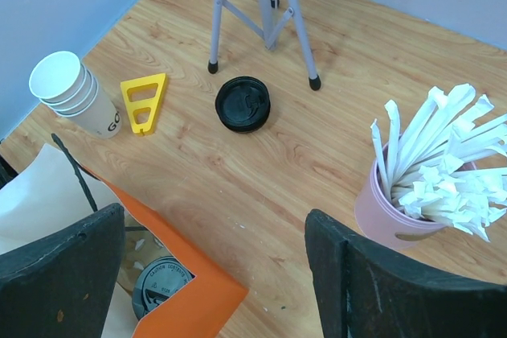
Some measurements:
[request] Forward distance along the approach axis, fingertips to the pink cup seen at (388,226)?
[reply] Measured along the approach axis, the fingertips are short of the pink cup seen at (388,226) by 12.8 cm.
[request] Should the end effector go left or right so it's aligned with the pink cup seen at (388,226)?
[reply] Relative to my fingers, the pink cup seen at (388,226) is on my right.
